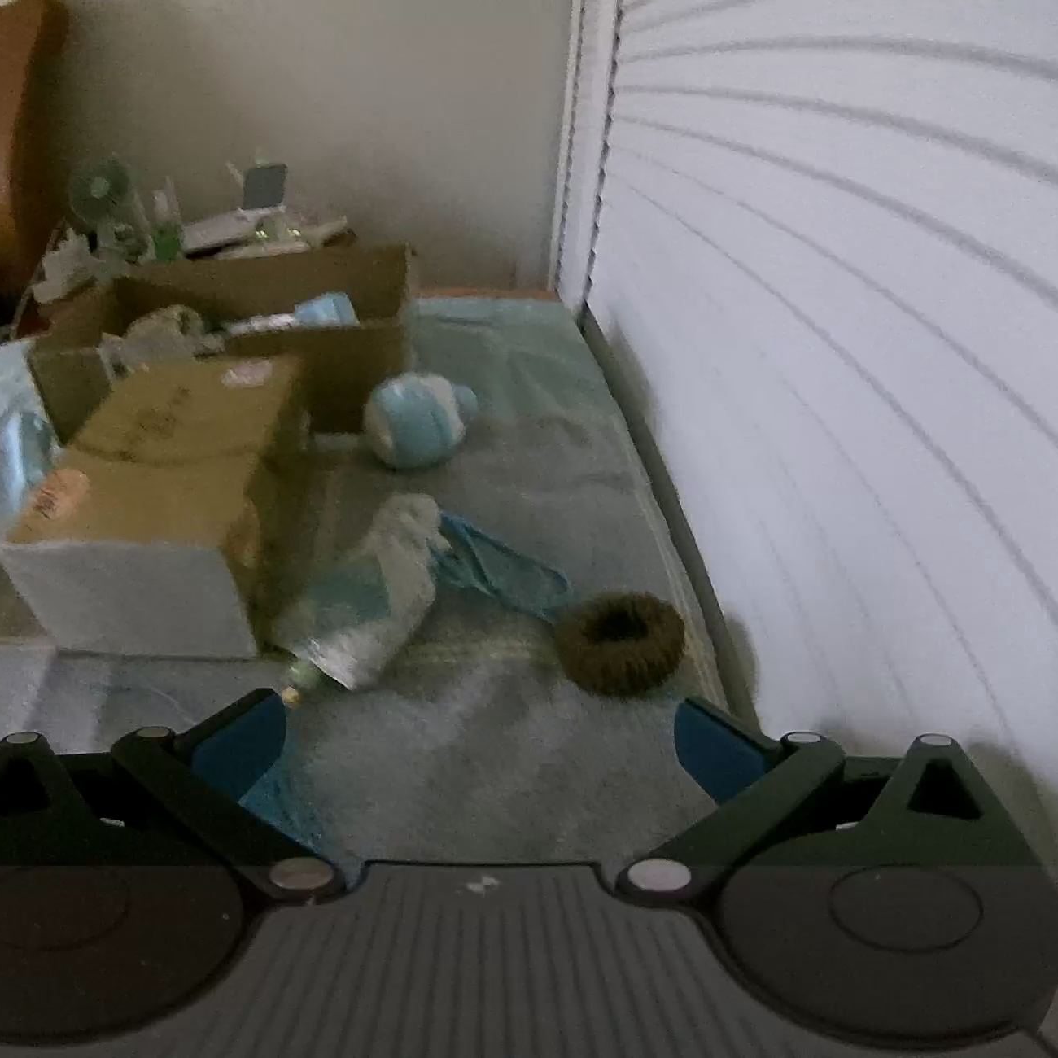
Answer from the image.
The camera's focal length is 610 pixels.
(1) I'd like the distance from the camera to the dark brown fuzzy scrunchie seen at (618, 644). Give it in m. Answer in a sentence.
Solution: The dark brown fuzzy scrunchie seen at (618, 644) sits about 0.203 m away.
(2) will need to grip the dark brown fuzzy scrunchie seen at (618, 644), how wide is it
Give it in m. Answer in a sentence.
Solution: It measures about 0.045 m.
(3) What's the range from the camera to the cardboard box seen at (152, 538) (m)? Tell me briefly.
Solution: Approximately 0.167 m.
